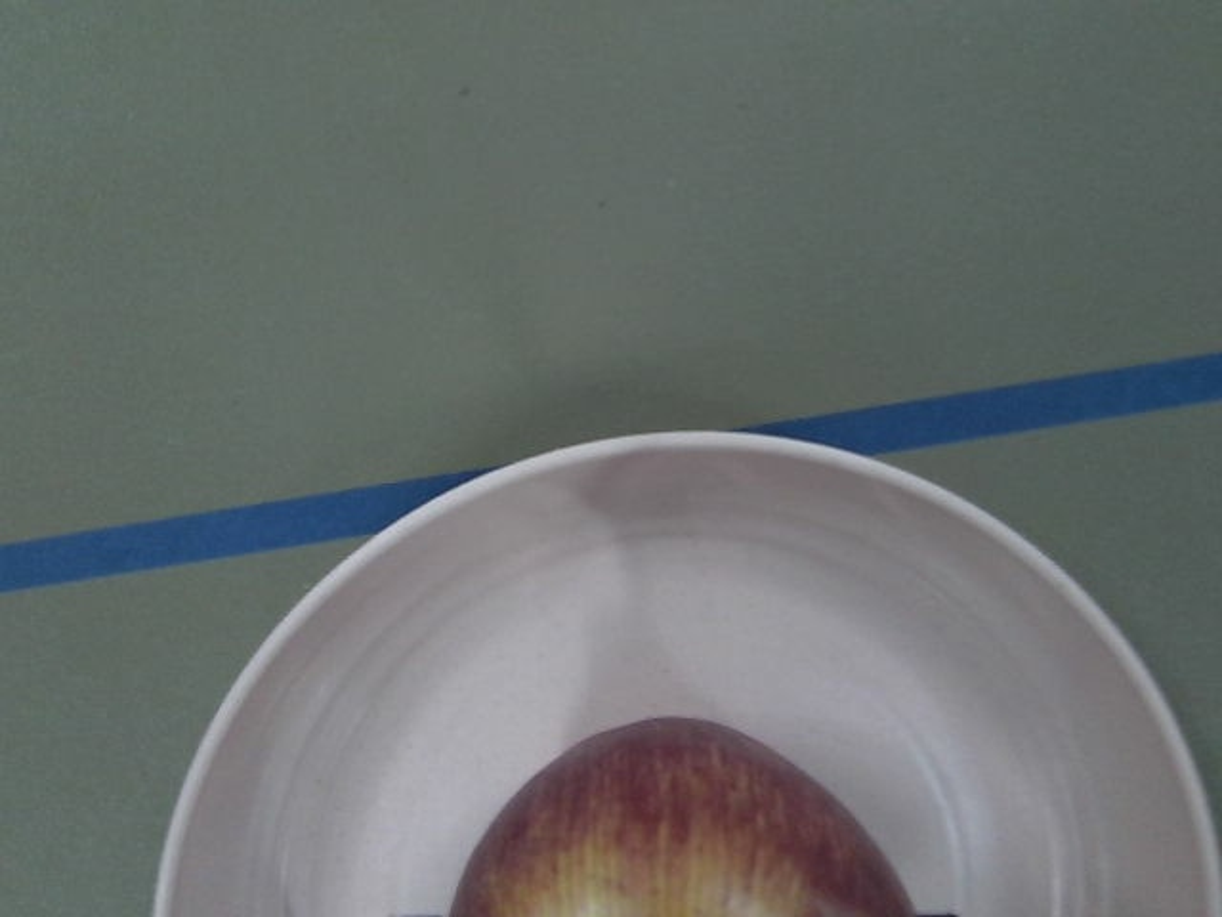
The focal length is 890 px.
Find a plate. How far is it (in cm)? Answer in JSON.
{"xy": [795, 593], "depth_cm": 17.9}
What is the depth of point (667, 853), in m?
0.128
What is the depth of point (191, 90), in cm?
18.1
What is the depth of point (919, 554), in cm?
17.0
